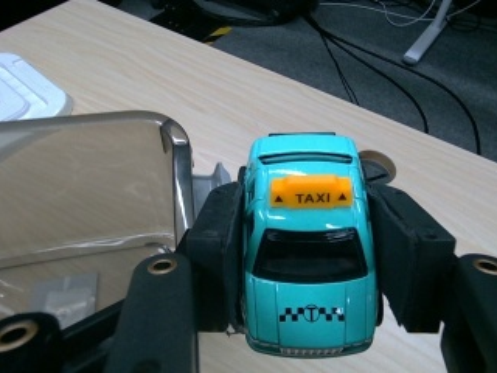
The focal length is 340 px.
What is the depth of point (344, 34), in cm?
172.2
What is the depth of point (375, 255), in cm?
8.7
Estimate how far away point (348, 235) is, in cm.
8.4
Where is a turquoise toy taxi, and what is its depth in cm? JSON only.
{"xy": [308, 249], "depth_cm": 8.4}
